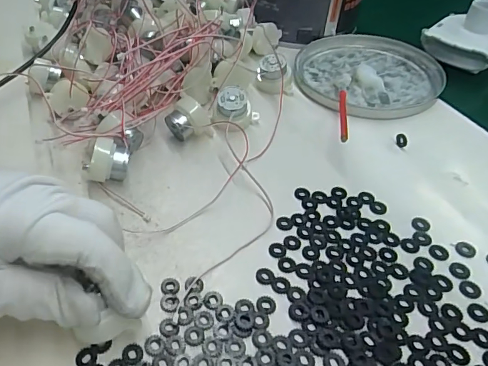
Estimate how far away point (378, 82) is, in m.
0.41
